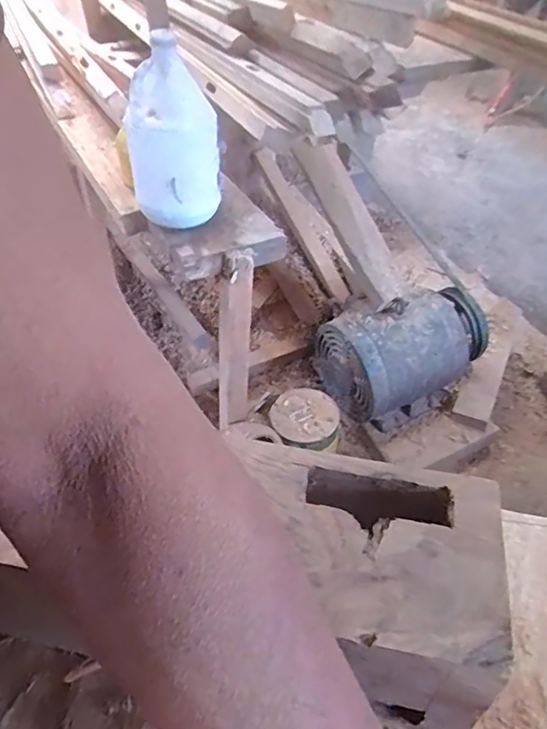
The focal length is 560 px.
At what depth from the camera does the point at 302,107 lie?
38.43 inches

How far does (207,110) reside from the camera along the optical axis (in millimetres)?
910

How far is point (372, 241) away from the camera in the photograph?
1258mm

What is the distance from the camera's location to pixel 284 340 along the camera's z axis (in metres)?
1.58

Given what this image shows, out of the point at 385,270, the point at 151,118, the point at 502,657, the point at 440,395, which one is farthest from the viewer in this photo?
the point at 440,395

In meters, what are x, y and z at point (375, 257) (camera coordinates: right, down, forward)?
(0.230, -0.241, 1.258)

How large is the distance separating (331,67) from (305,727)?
1.09m

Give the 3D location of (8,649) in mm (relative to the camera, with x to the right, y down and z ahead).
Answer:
(-161, 173, 339)

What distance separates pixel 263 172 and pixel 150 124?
799 millimetres

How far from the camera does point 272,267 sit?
1.60m

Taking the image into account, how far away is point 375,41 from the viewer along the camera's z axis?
100.3cm

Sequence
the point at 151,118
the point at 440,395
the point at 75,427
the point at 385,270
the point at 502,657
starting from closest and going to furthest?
the point at 75,427 < the point at 502,657 < the point at 151,118 < the point at 385,270 < the point at 440,395

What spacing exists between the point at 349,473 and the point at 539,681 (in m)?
0.17

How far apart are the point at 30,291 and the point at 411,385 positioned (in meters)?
1.22

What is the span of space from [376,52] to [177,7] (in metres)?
0.64

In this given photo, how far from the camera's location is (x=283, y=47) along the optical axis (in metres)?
1.16

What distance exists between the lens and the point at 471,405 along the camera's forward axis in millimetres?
1412

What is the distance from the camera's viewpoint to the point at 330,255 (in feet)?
5.06

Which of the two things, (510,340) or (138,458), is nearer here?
(138,458)

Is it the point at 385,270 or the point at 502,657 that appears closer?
the point at 502,657

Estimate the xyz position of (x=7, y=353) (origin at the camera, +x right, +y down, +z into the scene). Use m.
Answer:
(-0.072, -0.003, 0.152)

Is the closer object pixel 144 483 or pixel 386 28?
pixel 144 483

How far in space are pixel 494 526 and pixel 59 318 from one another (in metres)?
0.24
